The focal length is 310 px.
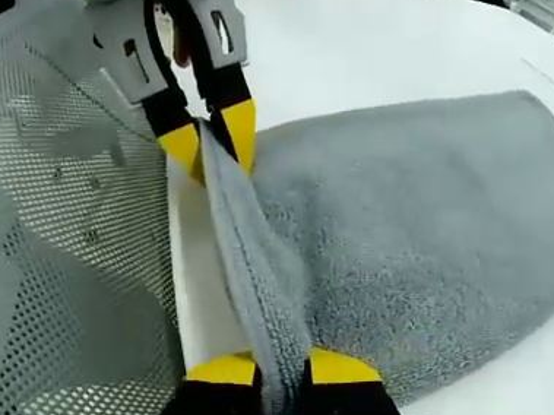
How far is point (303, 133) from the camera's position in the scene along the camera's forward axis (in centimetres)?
20.8

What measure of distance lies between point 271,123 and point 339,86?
0.300ft

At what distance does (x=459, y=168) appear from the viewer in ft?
0.621

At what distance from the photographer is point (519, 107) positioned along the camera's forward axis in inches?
8.90

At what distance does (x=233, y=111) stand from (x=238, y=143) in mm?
19

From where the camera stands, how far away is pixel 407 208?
0.567 feet

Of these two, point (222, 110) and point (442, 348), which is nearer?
point (442, 348)

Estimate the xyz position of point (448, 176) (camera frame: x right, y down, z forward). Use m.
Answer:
(0.116, -0.022, 0.186)

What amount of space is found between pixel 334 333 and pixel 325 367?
1.51 inches

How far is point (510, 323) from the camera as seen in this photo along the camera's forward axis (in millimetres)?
128

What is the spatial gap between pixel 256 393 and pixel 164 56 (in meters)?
0.163

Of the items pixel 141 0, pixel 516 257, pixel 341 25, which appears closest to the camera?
pixel 141 0

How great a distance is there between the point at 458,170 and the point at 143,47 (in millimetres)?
209

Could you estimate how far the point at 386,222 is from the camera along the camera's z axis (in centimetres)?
16.7

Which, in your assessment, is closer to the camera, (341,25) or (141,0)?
(141,0)

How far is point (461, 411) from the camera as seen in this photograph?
10.3cm

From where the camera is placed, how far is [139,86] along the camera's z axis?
139 mm

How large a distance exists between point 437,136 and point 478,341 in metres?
0.146

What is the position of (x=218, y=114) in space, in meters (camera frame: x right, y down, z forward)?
(-0.033, -0.053, 0.167)

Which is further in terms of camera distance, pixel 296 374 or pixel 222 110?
pixel 222 110

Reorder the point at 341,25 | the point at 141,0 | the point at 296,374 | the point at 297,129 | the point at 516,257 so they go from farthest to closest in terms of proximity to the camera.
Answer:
the point at 341,25
the point at 297,129
the point at 516,257
the point at 141,0
the point at 296,374

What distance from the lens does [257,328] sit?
10.7 centimetres

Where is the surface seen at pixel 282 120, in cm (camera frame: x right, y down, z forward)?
(0.5, -7.2, 24.8)
